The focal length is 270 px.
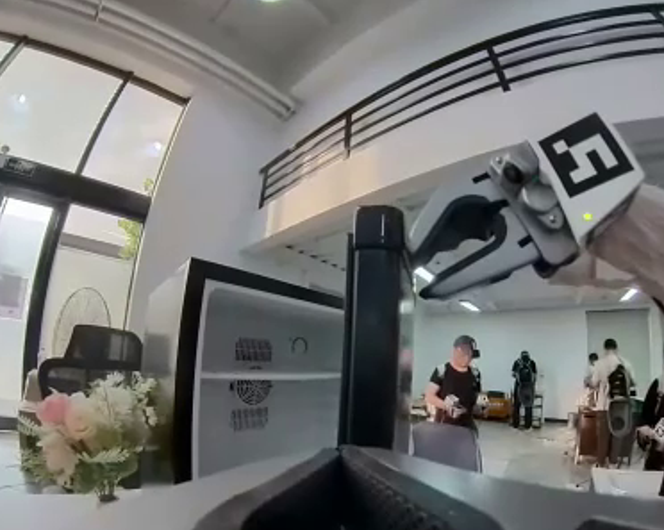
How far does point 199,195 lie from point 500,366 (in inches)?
265.89

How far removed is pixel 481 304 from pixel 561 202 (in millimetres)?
6106

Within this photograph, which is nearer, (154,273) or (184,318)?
(184,318)

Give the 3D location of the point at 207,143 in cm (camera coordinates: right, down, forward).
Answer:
(-172.5, -175.3, 358.2)

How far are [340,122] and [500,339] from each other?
5633 mm

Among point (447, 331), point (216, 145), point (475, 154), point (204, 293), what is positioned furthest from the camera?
point (447, 331)

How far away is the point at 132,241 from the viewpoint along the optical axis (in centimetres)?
283.7

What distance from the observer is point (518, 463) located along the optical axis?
2.525m

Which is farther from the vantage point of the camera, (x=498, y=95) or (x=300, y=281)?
(x=300, y=281)

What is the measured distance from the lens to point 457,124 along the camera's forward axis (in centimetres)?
180.9

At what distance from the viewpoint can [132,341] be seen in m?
1.006

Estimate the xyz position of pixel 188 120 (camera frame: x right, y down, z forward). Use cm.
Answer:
(-198.1, -208.4, 343.3)

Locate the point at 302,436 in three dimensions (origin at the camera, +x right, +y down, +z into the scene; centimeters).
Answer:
(-7.5, 40.9, 56.0)

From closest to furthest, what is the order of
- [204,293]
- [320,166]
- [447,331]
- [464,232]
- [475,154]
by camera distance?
1. [464,232]
2. [204,293]
3. [475,154]
4. [320,166]
5. [447,331]

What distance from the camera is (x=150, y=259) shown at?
2816 mm

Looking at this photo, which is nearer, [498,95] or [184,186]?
[498,95]

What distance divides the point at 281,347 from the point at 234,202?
3511mm

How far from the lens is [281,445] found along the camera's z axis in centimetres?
52.3

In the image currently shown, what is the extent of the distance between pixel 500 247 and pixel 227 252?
3.626m

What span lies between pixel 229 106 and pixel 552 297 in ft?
22.520

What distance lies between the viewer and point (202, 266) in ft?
1.032

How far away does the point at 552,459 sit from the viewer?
2.488 m

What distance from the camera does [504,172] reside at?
195 mm
